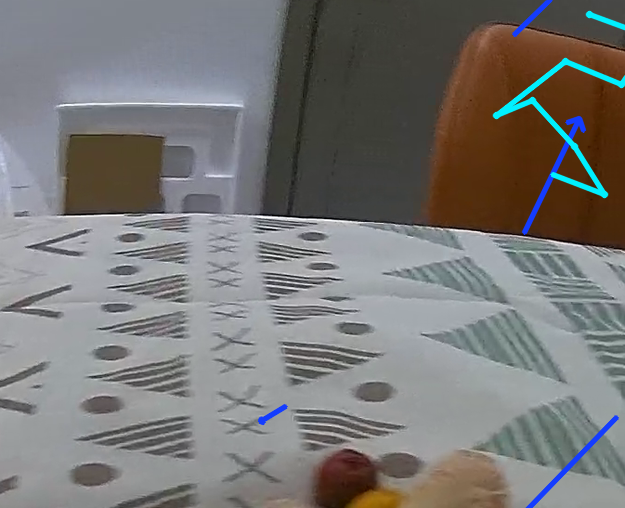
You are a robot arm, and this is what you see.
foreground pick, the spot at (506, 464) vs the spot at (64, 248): The spot at (506, 464)
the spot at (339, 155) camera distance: 174 centimeters
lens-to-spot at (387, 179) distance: 177 centimeters
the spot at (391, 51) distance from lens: 164 centimeters
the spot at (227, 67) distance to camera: 164 centimeters
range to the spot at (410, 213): 181 centimeters
